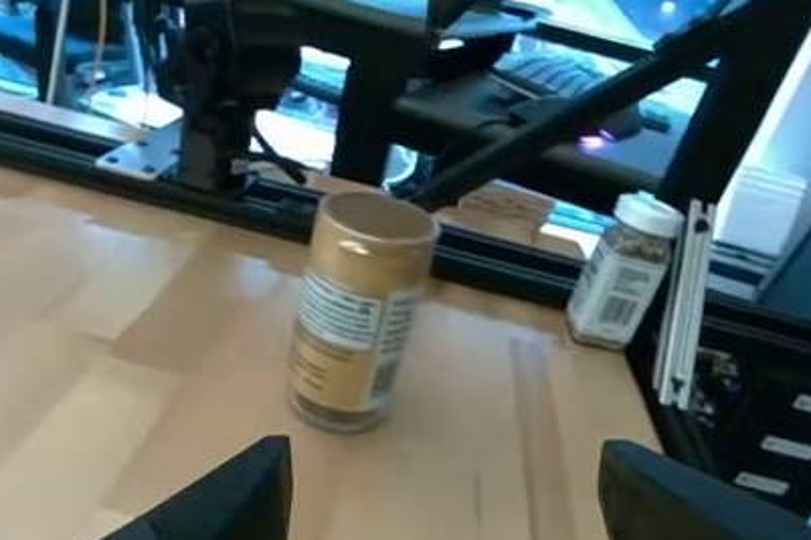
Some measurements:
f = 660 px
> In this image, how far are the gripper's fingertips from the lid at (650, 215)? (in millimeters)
395 mm from the fingertips.
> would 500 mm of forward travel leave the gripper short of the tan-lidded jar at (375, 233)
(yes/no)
no
